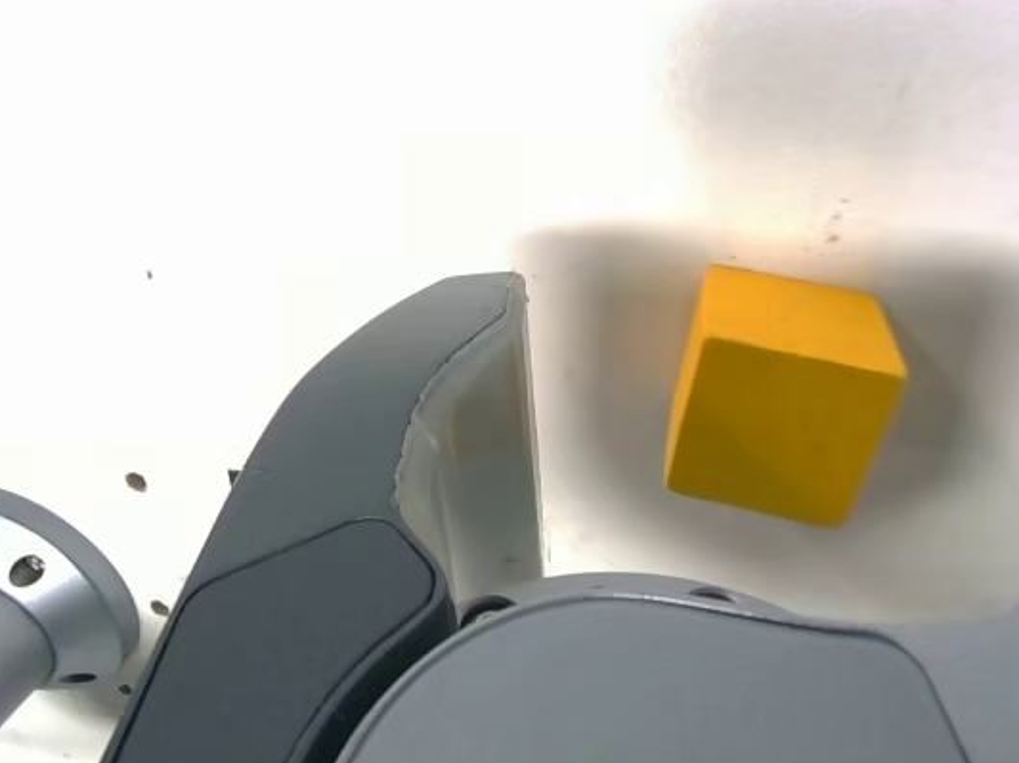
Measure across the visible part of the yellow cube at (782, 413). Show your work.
Real size ≈ 5.4 cm
Endpoints: (760, 511), (813, 284)
Size in pixels = √((813 - 760)² + (511 - 284)²) = 233 px
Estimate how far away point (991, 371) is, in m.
0.179
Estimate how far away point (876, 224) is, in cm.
16.9
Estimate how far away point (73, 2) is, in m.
0.188
